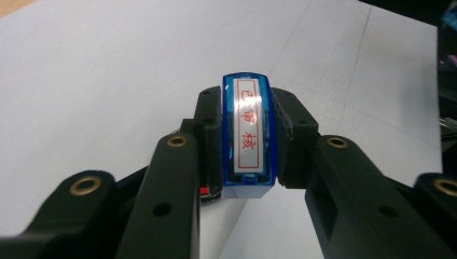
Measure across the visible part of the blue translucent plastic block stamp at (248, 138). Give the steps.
True size ≈ 6.0 cm
Edges: (248, 72), (248, 198)
Apparent size = 198 − 72 = 126 px
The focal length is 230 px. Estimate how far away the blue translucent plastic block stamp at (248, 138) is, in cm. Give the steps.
Distance from the camera = focal length × true size ÷ apparent size = 230 × 6.0 ÷ 126 = 11.0 cm
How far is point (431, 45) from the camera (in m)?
0.349
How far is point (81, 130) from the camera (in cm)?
20.5
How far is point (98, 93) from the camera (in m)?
0.228
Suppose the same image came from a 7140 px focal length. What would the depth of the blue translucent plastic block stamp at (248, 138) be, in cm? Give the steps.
Distance from the camera = focal length × true size ÷ apparent size = 7140 × 6.0 ÷ 126 = 340.0 cm
